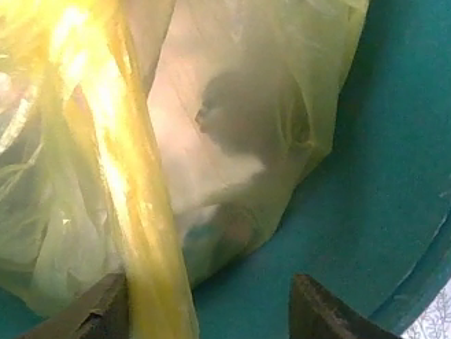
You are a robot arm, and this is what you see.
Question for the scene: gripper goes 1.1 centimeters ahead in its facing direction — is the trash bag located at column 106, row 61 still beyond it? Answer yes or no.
yes
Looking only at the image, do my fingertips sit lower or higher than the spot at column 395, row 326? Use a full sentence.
In the image, the fingertips appear higher than the spot at column 395, row 326.
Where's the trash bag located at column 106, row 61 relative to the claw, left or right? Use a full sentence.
With respect to the fingers, the trash bag located at column 106, row 61 is located on the left.
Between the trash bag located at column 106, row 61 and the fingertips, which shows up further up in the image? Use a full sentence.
In the image, the trash bag located at column 106, row 61 appears further up.
